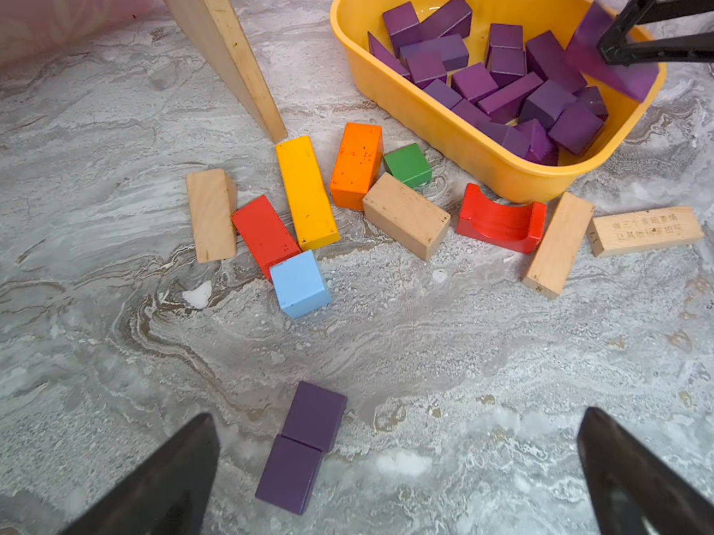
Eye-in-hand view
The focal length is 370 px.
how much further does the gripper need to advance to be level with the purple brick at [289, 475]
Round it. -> 6 cm.
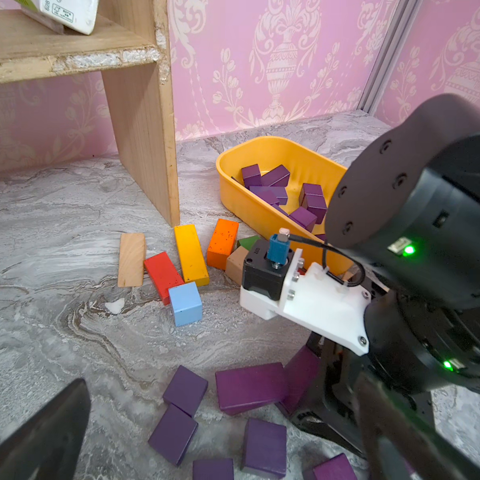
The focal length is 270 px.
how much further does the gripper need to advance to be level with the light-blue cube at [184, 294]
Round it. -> 17 cm.
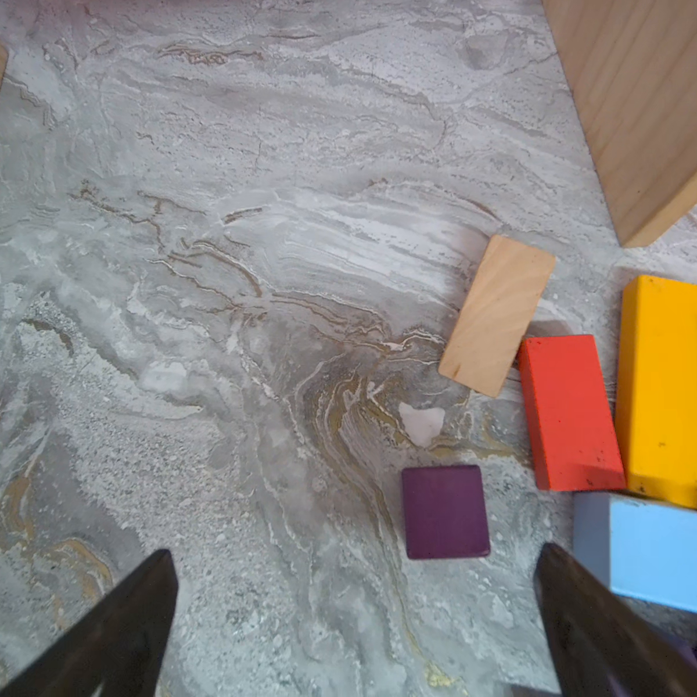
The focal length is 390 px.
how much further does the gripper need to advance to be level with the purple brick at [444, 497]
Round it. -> 4 cm.
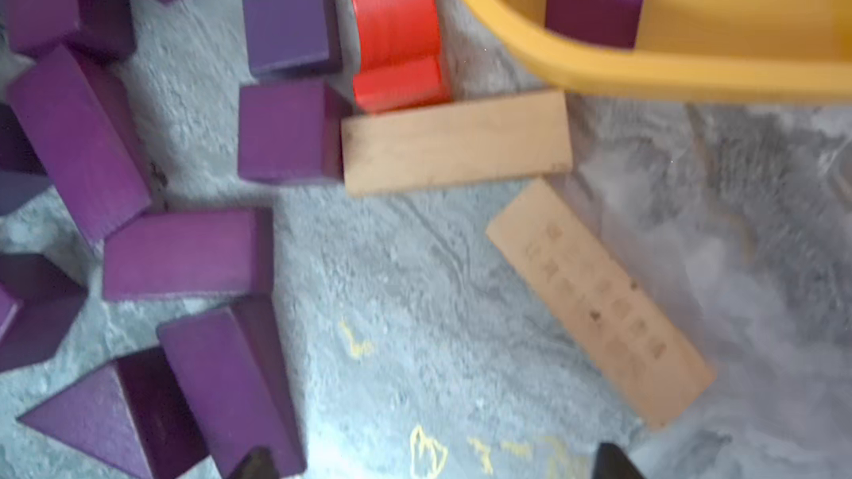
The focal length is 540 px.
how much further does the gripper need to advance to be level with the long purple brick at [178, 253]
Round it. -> 9 cm.
